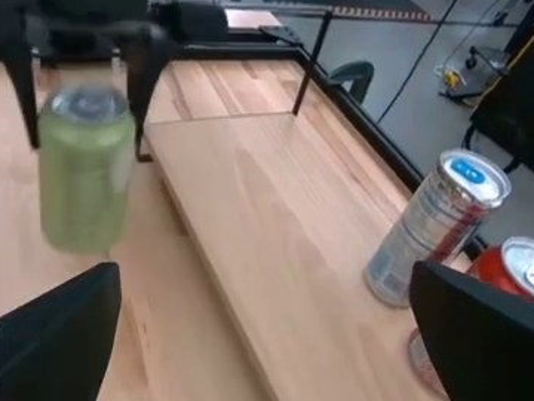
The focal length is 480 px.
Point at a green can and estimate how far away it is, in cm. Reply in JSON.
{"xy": [86, 121], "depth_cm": 30.7}
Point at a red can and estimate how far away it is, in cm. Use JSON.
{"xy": [524, 268], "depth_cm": 29.6}
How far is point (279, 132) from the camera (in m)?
0.571
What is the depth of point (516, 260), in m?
0.301
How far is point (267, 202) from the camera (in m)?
0.474
